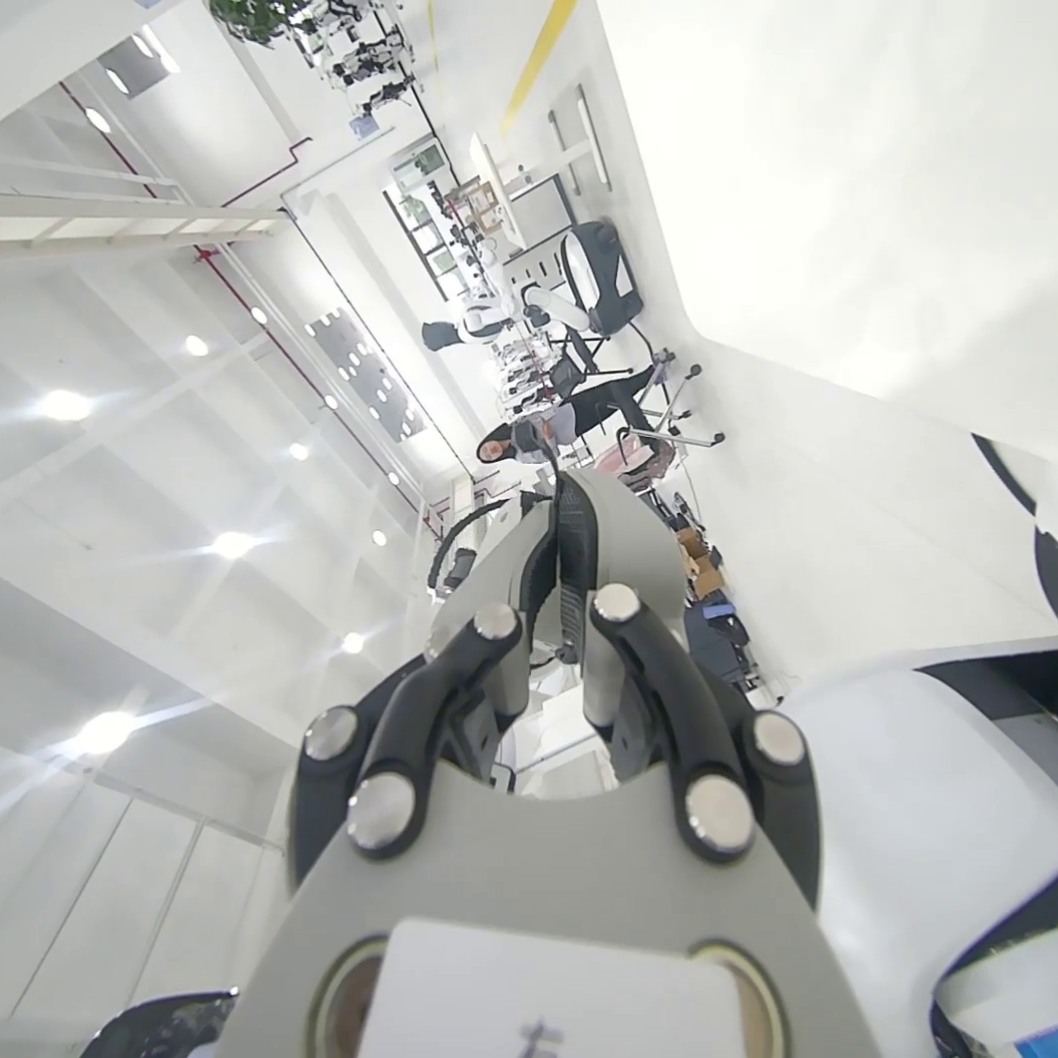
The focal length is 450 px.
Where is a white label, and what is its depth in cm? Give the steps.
Pixel: (454, 990)
Endpoints: (376, 988), (735, 988)
Size in the image = 735 - 376 = 359 px
Actual size ≈ 3.6 cm
Distance = focal length × actual size / size in the image = 450 × 3.6 / 359 = 4.5 cm
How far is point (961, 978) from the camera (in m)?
0.283
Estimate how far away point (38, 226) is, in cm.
425.5
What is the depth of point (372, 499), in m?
7.050
